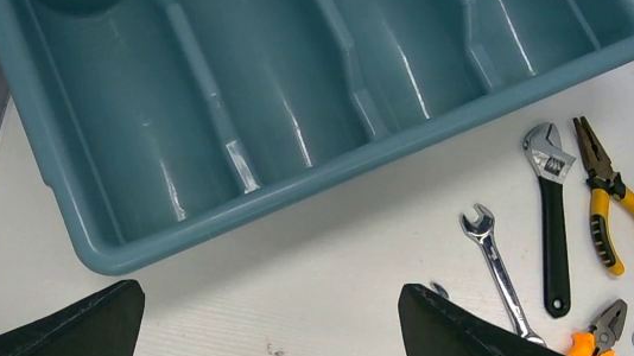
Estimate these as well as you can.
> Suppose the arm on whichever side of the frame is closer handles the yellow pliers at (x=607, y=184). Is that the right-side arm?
yes
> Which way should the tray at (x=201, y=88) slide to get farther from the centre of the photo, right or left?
left
